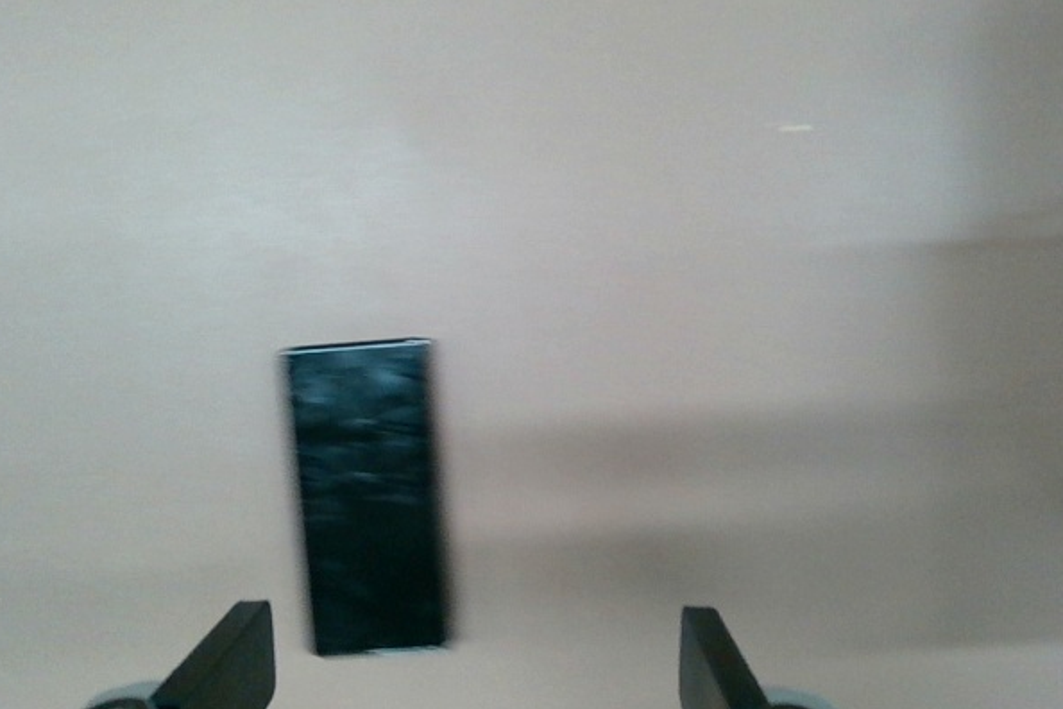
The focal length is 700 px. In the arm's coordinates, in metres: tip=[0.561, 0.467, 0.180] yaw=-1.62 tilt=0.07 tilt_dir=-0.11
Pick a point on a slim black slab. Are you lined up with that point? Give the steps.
Slim black slab: pixel (358, 394)
Spot straight below the gripper: (502, 470)
Offset right in the picture ~ -0.071 m
Offset up in the picture ~ 0.041 m
Picture right, in the arm's axes = (cos(yaw), sin(yaw)) = (cos(-1.62), sin(-1.62)) = (-0.049, -0.999)
Picture up, in the arm's axes = (-sin(yaw), cos(yaw)) = (0.999, -0.049)
Move = offset right * picture right + offset up * picture up = -0.071 * (-0.049, -0.999) + 0.041 * (0.999, -0.049) = (0.044, 0.069) m
Goal = tip + move = (0.561, 0.467) + (0.044, 0.069) = (0.605, 0.536) m
Length of the move = sqrt(0.044**2 + 0.069**2) = 0.082 m
Lined up (within 0.02 m)? 0.082 >= 0.02, so no
